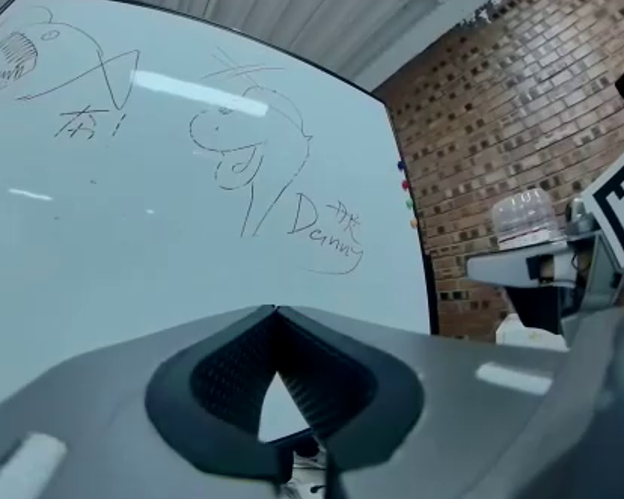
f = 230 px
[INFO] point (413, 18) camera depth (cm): 120
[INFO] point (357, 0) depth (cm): 105
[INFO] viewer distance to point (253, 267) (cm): 36
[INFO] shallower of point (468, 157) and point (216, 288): point (216, 288)
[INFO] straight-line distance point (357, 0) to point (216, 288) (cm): 201
